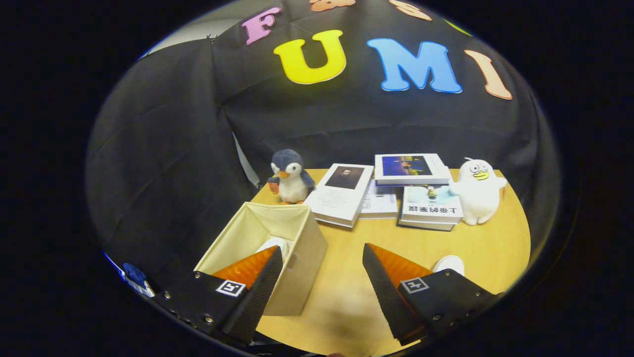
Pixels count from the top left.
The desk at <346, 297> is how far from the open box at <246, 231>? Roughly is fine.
Close to 31 centimeters.
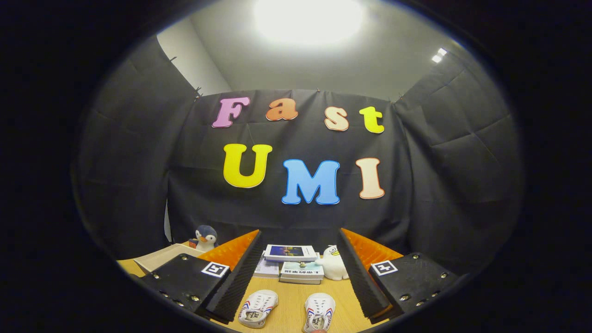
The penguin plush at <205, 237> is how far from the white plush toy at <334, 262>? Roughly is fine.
Close to 56 centimeters.
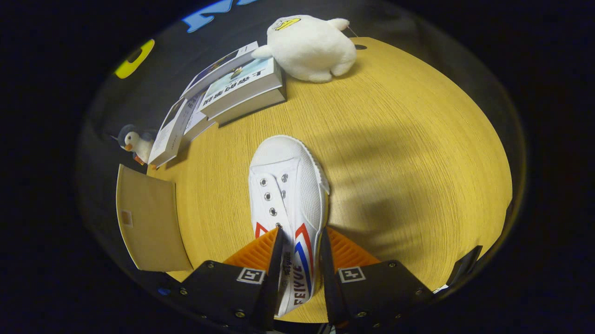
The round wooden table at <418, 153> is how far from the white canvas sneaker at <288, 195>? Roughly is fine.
Close to 16 centimeters.
